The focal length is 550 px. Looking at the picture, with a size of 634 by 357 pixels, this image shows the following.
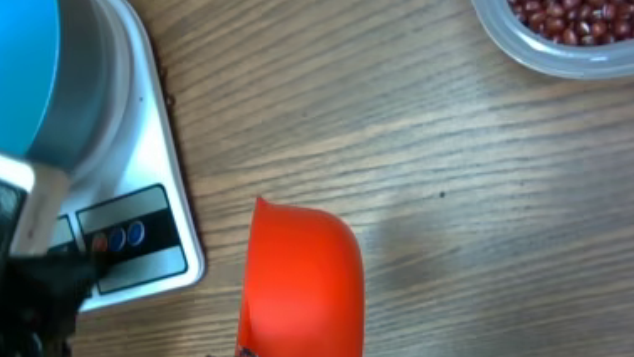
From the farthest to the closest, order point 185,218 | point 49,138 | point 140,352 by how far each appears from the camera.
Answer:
point 140,352 → point 185,218 → point 49,138

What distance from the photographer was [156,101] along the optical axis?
1.053ft

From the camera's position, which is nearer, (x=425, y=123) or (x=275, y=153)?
(x=425, y=123)

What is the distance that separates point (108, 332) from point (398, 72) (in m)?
0.24

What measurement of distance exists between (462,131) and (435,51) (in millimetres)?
45

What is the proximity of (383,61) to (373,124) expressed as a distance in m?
0.04

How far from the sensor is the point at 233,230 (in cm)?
32.3

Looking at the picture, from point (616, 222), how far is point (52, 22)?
0.33 metres

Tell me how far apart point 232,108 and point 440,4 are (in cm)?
12.9

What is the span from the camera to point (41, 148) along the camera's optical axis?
0.25 m

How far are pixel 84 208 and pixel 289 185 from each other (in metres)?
0.13

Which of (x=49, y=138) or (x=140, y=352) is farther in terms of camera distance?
(x=140, y=352)

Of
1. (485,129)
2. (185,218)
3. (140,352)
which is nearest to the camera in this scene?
(485,129)

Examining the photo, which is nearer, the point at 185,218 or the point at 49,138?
the point at 49,138

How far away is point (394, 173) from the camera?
300 millimetres

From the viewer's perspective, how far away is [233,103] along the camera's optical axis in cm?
32.9

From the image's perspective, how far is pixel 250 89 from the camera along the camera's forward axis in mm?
327

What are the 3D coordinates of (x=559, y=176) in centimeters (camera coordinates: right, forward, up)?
(11.7, 27.9, 0.0)

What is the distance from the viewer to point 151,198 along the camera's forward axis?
1.036ft

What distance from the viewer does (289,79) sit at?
0.32 meters

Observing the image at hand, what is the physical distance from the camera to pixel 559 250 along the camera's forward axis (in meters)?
0.28

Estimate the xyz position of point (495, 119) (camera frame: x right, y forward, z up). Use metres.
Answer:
(0.089, 0.289, 0.029)

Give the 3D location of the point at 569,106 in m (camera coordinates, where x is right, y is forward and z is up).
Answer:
(0.121, 0.280, 0.035)
